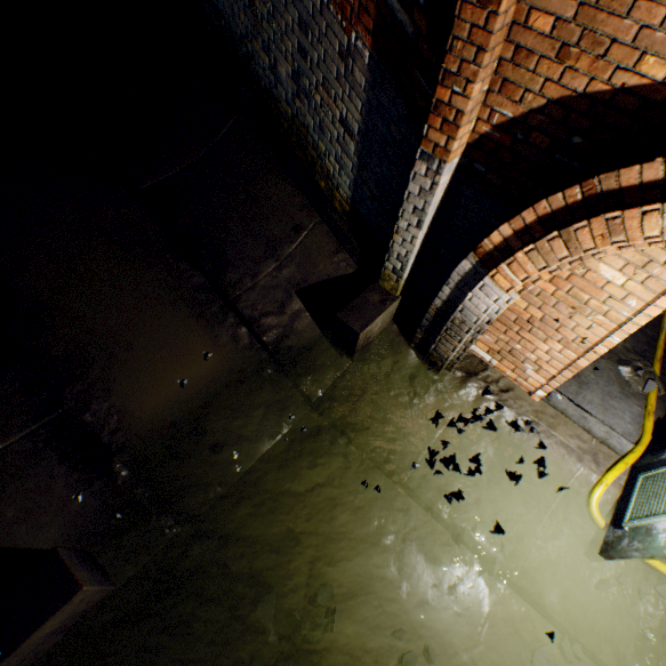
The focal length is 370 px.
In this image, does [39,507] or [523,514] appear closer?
[39,507]

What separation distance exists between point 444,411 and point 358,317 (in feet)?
4.69

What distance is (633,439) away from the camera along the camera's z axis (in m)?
3.82

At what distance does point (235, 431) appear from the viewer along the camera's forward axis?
371 cm

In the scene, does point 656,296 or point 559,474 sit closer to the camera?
point 656,296

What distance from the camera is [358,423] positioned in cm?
393

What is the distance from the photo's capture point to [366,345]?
13.6ft

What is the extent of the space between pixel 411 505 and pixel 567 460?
164 centimetres

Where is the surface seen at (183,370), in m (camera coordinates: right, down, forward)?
(-1.46, 0.37, 3.63)

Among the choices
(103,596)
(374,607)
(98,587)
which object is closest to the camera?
(98,587)

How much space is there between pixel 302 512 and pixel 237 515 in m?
0.60

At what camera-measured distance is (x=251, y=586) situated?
3135mm

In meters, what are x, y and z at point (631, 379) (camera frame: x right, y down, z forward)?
(3.56, 0.56, 4.24)

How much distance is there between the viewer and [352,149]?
3.51m

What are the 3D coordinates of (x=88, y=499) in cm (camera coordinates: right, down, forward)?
(-195, 134, 298)

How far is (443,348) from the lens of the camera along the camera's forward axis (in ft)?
12.3

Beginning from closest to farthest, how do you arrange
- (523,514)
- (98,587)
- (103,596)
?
(98,587) → (103,596) → (523,514)

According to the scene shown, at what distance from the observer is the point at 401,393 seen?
13.4 ft

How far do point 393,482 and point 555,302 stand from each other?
7.65ft

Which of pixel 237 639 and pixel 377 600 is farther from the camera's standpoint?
pixel 377 600

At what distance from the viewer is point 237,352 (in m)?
3.90

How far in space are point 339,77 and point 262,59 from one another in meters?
1.01

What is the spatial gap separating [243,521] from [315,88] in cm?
406
